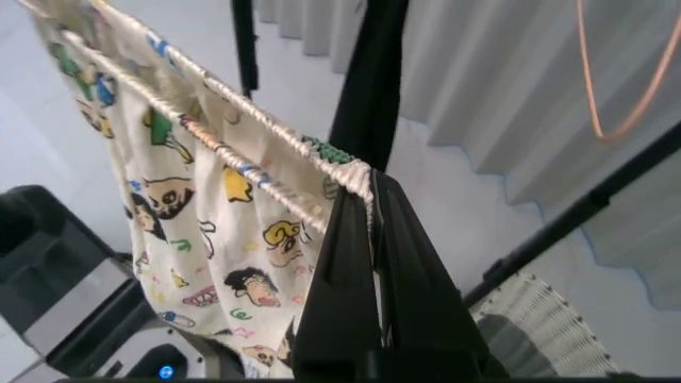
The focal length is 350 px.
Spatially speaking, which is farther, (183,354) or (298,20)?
(298,20)

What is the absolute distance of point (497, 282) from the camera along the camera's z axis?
605 millimetres

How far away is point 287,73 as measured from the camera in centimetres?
155.8

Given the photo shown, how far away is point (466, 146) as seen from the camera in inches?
55.35

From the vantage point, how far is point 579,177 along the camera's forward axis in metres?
1.106

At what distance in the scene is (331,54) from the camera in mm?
1581

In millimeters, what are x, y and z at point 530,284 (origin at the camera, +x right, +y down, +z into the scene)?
(383, 185, 678)

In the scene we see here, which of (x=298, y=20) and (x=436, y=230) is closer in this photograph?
(x=436, y=230)

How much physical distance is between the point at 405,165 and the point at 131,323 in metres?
1.082

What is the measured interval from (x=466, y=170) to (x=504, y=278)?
0.852 m

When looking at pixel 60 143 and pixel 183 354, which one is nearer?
pixel 183 354

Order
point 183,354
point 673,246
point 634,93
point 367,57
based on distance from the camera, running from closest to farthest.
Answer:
point 183,354 → point 367,57 → point 634,93 → point 673,246

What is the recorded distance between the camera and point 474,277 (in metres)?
1.129

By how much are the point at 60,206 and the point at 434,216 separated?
1.063m

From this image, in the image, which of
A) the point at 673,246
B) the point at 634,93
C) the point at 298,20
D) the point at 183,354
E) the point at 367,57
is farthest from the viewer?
the point at 298,20

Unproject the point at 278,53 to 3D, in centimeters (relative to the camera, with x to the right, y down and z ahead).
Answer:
(-28.3, -65.2, 161.9)

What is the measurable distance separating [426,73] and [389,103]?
0.813 m

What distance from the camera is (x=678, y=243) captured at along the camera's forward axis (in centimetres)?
100.9

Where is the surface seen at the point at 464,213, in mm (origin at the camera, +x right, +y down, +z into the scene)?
(466, 79, 1266)

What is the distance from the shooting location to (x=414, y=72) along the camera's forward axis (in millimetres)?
1336

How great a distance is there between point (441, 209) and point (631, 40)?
702mm

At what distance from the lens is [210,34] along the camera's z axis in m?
1.638

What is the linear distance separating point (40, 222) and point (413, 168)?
3.722 ft
